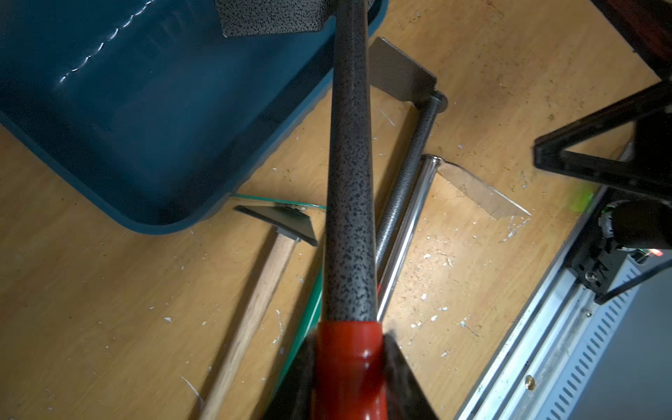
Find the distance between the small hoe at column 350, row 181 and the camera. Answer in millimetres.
106 millimeters
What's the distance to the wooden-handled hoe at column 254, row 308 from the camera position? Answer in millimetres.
256 millimeters
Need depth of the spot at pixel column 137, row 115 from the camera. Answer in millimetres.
270 millimeters
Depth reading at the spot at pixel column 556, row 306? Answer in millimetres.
335 millimeters
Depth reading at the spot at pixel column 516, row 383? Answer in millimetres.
317 millimeters
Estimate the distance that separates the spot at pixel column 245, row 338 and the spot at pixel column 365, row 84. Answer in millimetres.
259 millimeters
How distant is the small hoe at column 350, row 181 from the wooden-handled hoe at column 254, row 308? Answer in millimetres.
211 millimeters
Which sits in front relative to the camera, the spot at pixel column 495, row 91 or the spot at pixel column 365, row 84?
the spot at pixel column 365, row 84
